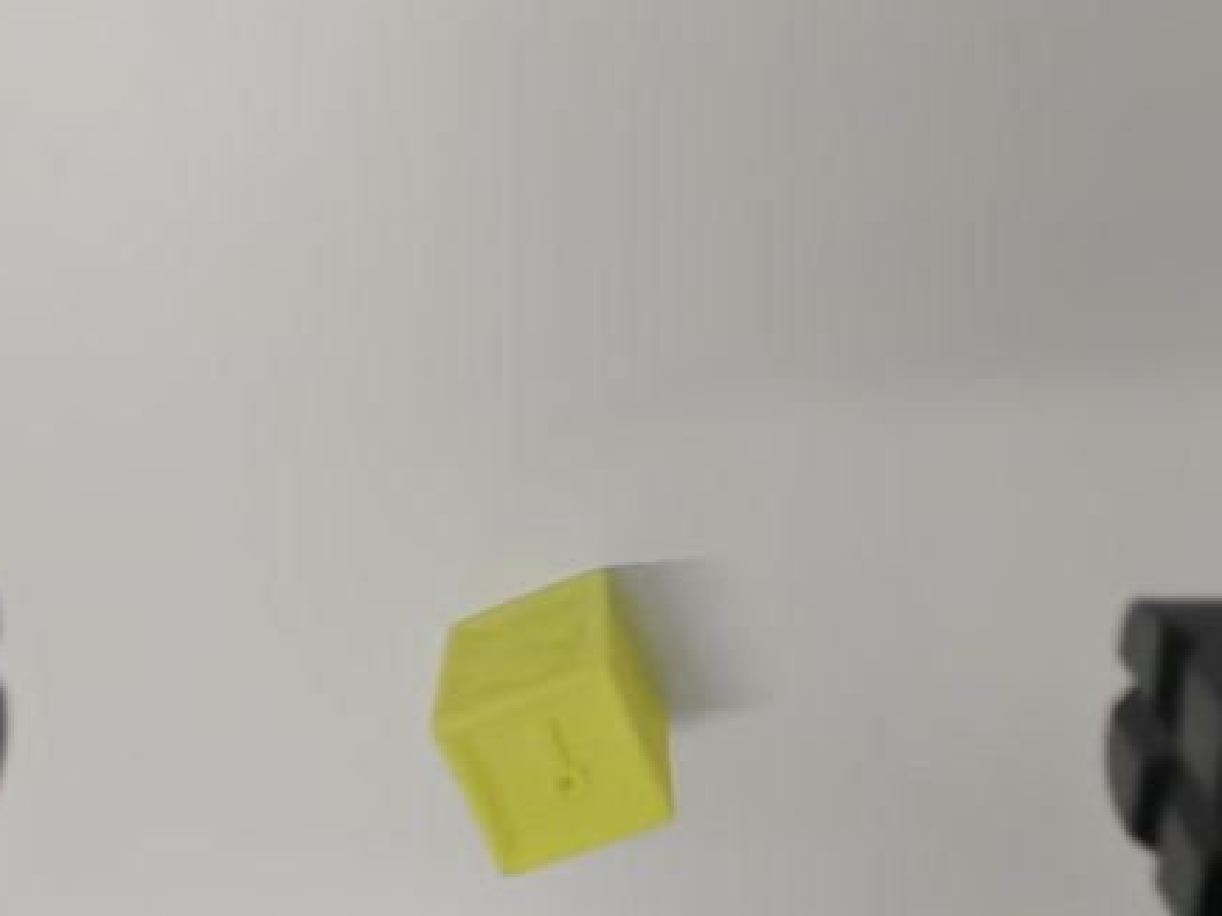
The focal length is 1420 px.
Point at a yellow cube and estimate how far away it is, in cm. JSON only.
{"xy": [552, 723], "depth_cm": 40.3}
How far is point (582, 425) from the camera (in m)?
0.434
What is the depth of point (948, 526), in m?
0.444
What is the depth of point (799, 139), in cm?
41.1
